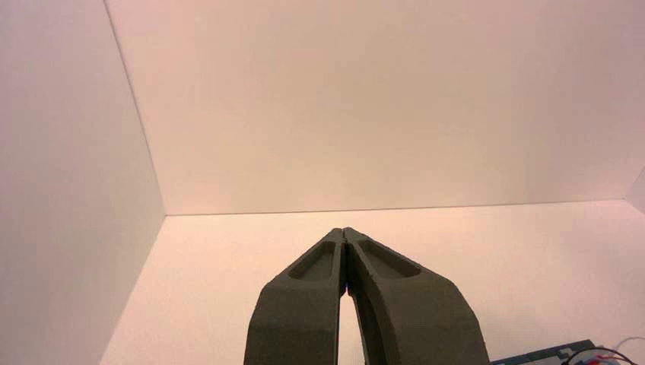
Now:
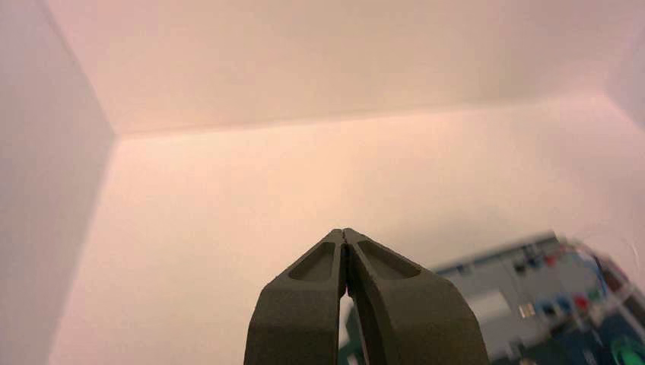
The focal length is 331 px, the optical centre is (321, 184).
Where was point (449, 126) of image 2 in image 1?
[473, 221]
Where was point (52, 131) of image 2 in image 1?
[121, 210]
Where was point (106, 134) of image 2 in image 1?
[159, 214]
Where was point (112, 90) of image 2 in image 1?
[172, 176]
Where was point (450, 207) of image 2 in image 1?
[478, 302]
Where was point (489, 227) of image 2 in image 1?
[520, 326]
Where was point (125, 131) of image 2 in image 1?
[174, 212]
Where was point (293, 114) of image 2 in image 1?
[325, 204]
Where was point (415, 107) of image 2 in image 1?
[439, 202]
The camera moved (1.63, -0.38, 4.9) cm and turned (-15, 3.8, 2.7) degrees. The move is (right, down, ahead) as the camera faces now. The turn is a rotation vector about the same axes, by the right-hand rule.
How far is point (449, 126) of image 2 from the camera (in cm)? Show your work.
Same point in image 1: (473, 221)
Lens distortion: small
Corrected for the turn = (473, 221) rotated by (15, -3.8, -2.7) degrees = (448, 127)
Disparity in x = 448 - 449 = -1 px, too small to triangulate
Depth ~ 72.8 cm
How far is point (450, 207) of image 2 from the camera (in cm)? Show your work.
Same point in image 1: (478, 302)
Lens distortion: small
Corrected for the turn = (478, 302) rotated by (15, -3.8, -2.7) degrees = (448, 203)
Disparity in y = 203 - 207 = -4 px, too small to triangulate
Depth ~ 59.2 cm
